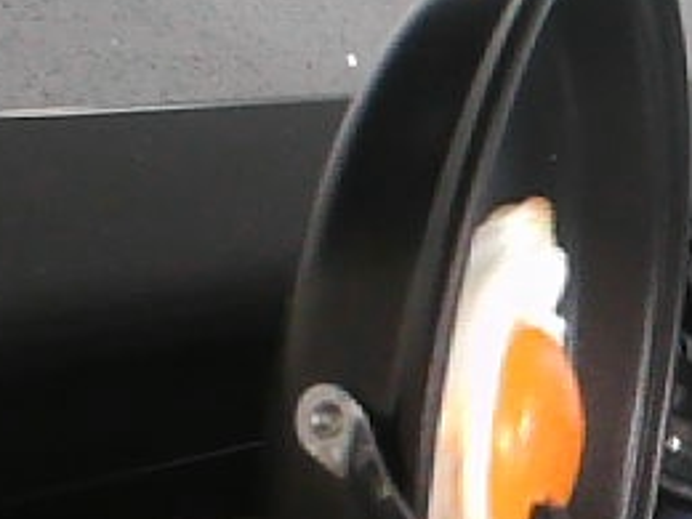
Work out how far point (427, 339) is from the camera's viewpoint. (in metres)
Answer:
0.159
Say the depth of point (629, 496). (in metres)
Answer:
0.291
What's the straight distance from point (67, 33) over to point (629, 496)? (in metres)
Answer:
0.372
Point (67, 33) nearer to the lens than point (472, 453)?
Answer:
no
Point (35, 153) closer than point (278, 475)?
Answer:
no
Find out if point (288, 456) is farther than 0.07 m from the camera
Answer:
yes
